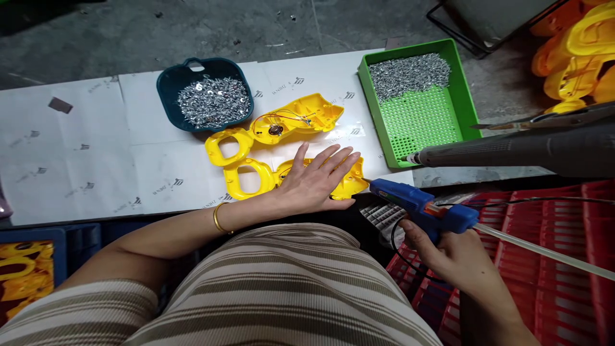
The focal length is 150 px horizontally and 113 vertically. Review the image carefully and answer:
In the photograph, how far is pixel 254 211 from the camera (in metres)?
0.204

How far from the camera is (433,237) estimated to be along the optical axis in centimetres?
18.0

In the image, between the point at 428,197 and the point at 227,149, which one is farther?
the point at 227,149

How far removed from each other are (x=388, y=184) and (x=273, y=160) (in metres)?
0.197

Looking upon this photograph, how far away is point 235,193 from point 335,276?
0.202 meters

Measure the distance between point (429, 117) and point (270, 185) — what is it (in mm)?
315

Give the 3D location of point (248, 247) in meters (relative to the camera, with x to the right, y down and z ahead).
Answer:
(-0.074, 0.115, 0.181)

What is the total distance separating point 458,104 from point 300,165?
301 mm

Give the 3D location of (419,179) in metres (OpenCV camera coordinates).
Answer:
(0.201, 0.016, 0.288)

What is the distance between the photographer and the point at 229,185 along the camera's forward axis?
253 millimetres

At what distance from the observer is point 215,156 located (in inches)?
9.75

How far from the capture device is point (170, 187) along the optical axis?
11.43 inches

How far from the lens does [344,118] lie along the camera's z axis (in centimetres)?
28.2

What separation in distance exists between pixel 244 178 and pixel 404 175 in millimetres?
296

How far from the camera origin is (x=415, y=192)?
0.572 ft

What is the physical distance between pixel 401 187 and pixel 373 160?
112 millimetres

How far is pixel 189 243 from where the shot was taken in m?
0.201

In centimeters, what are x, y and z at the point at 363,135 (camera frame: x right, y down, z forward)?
(9.5, -9.1, 28.3)

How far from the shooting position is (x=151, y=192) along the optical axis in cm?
29.2
